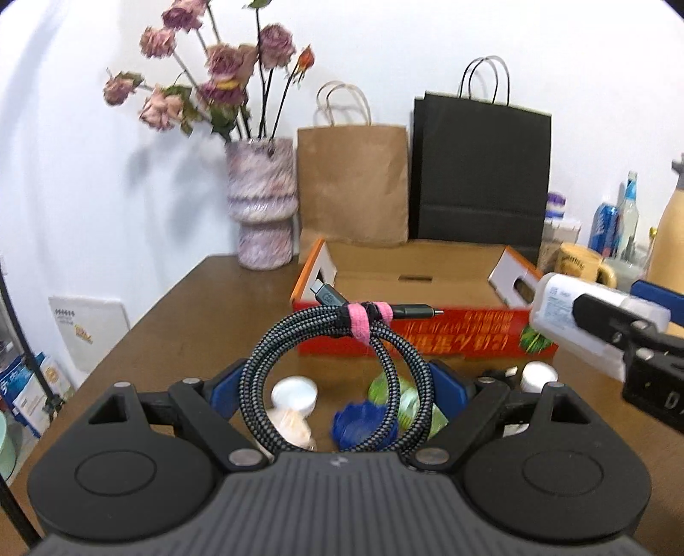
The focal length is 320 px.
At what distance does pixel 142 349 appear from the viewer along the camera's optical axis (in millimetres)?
358

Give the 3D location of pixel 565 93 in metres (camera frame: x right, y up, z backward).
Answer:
(0.520, 0.444, -0.496)

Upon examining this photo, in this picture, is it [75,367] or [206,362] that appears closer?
[206,362]

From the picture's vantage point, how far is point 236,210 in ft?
1.77

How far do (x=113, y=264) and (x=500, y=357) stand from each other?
3.094ft

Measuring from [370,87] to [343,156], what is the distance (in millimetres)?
165

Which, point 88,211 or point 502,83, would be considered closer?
point 502,83

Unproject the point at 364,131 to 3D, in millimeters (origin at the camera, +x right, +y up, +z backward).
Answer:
(44, 283, -536)

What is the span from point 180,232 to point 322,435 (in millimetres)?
630

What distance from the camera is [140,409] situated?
0.235 feet

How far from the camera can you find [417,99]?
20.51 inches

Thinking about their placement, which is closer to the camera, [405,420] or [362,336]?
[362,336]

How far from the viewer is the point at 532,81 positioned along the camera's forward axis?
0.50 m

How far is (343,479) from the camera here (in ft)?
0.17

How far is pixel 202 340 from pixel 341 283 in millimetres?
249

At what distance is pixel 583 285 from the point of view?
0.14 meters

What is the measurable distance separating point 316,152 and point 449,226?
0.928 ft

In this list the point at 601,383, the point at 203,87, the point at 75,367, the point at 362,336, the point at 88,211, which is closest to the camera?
the point at 362,336

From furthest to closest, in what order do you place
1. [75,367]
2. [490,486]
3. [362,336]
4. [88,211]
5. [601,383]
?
1. [75,367]
2. [88,211]
3. [601,383]
4. [362,336]
5. [490,486]

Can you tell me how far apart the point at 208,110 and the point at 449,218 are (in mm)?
475

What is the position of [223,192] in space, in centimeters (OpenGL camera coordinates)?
(-25.7, 20.6, -65.2)

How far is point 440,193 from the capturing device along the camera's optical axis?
522 mm

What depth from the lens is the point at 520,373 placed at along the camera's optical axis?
12.53 inches
